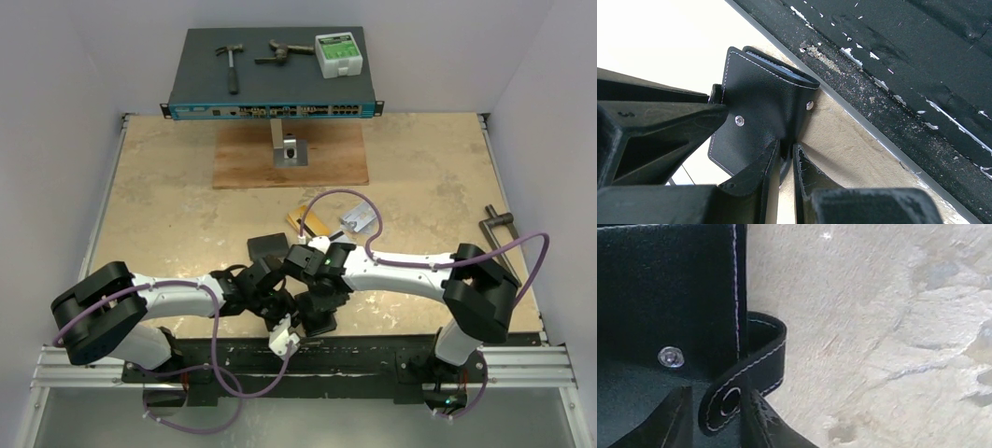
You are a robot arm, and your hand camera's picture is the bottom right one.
Query: Report the point-to-point distance between the holder located at (624, 282) and the surface at (731, 253).
Result: around 33mm
Query: distance from camera to the surface at (702, 354)?
Result: around 151mm
Query: the depth at the holder located at (624, 282)?
Result: around 134mm
Query: distance camera the surface at (925, 385)
Result: around 203mm
Query: Assess if the surface at (738, 313) is at a larger distance from the camera than the surface at (948, 329). True or false?
Result: false
Query: What depth does the camera see the surface at (650, 281) at?
Result: around 134mm
Query: What's the camera's distance to the surface at (711, 415)?
Result: around 147mm
Query: Where along the depth axis is the surface at (731, 253), counting from the camera?
Result: around 133mm
